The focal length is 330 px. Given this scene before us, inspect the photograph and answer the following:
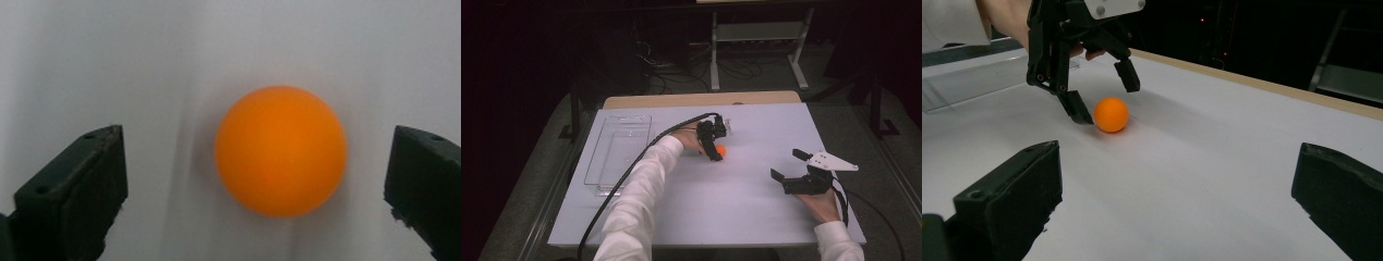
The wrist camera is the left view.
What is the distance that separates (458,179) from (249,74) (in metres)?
0.080

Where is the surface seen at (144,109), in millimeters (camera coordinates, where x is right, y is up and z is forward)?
(-35, 9, 135)

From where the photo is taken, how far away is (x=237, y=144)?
0.094 meters

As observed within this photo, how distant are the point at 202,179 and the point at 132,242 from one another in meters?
0.038

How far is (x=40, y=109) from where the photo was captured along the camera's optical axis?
0.140 m

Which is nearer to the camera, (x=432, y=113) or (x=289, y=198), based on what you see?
(x=289, y=198)

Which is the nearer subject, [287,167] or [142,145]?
[287,167]

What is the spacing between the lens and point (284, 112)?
0.092m

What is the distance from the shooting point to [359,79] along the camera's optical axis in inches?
4.96

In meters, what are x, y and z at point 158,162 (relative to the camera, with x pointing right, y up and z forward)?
(-0.029, -0.013, 0.134)

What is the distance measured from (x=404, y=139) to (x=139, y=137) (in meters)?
0.095

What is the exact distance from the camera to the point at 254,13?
0.429 feet

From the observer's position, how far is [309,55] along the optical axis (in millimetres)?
128

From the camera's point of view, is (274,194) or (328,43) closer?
(274,194)

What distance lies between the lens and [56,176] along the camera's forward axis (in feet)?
0.221

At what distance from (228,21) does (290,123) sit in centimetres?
6.1

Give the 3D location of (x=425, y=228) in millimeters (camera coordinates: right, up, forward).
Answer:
(46, -23, 79)

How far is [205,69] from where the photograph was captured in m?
0.132

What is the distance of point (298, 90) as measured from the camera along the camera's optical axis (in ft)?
0.328

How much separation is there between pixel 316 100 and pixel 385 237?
63 millimetres

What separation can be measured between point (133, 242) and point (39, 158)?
0.054 metres
